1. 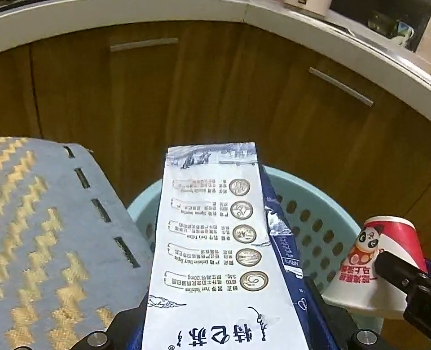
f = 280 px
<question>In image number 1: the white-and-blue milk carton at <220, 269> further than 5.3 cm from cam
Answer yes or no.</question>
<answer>Yes</answer>
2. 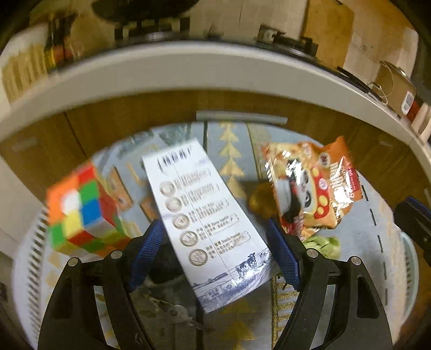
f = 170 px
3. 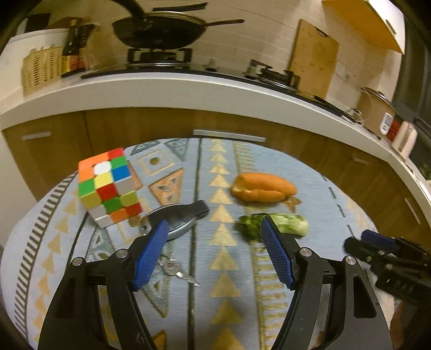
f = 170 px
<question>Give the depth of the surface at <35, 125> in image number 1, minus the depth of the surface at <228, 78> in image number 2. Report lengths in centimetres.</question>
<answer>20.2 cm</answer>
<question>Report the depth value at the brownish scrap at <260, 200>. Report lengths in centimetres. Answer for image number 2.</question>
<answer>14.3 cm</answer>
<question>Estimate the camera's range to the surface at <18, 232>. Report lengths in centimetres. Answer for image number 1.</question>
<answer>14.1 cm</answer>
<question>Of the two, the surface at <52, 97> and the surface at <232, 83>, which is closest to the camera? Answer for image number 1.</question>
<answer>The surface at <52, 97></answer>
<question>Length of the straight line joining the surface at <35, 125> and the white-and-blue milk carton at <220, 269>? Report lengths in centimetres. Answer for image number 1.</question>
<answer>42.2 cm</answer>
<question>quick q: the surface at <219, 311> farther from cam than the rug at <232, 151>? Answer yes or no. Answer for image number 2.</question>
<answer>No</answer>
